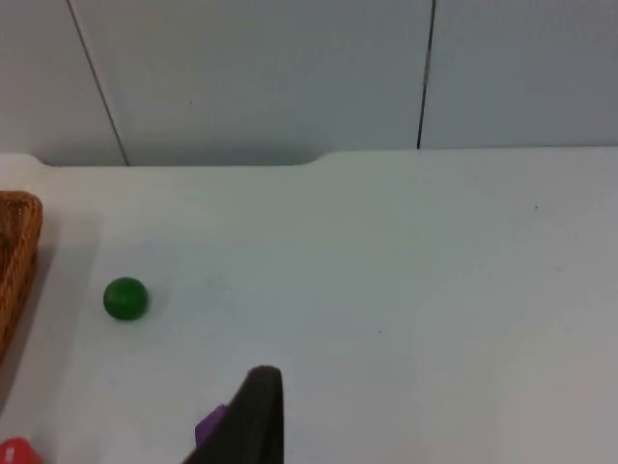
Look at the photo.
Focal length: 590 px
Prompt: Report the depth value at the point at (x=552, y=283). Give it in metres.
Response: ~0.618 meters

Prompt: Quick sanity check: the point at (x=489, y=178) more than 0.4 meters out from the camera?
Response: yes

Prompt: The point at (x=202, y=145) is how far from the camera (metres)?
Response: ~0.796 meters

